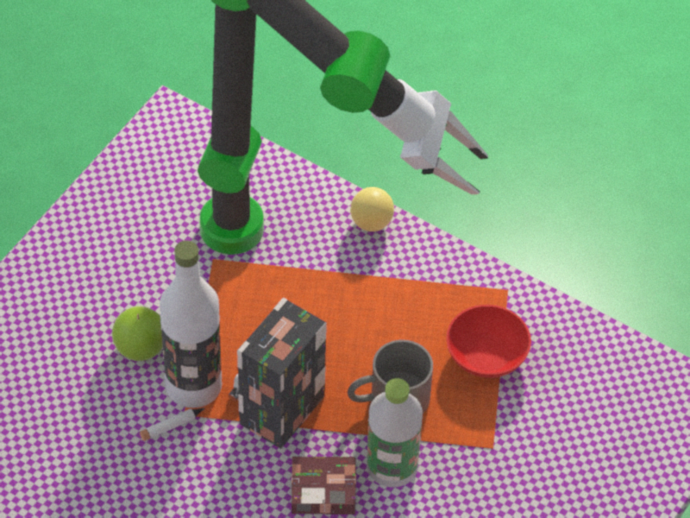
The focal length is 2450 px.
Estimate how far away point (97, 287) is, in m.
3.396
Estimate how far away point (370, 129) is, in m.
4.738
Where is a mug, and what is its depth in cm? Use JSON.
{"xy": [398, 365], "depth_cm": 330.3}
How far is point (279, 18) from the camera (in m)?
2.996
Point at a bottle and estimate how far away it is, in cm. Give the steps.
Position in the image: (394, 435)
Edge pixels: (369, 431), (420, 434)
Apparent span = √((420 - 369)² + (434 - 431)²) = 51 px
Physical span ≈ 6.6 cm
Distance = focal length × physical span / apparent span = 2450 × 6.6 / 51 = 317.1 cm
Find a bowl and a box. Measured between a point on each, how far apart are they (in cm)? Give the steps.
Bowl: pixel (488, 340), depth ≈ 334.9 cm
Box: pixel (323, 485), depth ≈ 318.3 cm
Gap across the image ≈ 28.9 cm
Depth gap = 334.9 - 318.3 = 16.6 cm
Total distance = √(gap across the image² + depth gap²) = √(28.9² + 16.6²) = 33.3 cm
